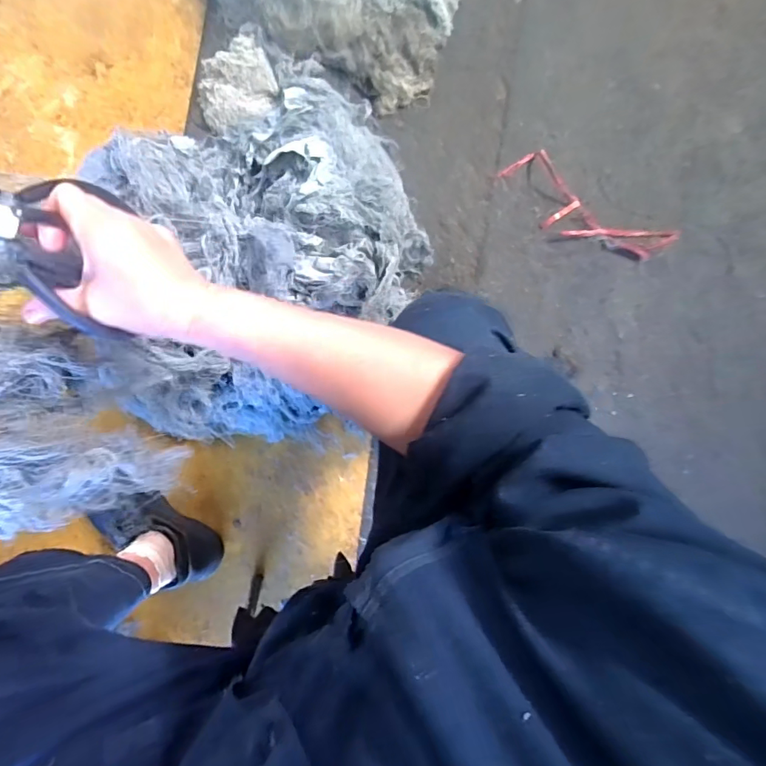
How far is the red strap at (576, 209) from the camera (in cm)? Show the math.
Opposite edges: (506, 167), (652, 255)
Actual span ~ 31.7 cm
Apparent span = sqrt((652 - 506)**2 + (255 - 167)**2) = 170 px
Focal length ~ 480 px
Distance from the camera = focal length * actual span / apparent span = 480 * 31.7 / 170 = 89.5 cm
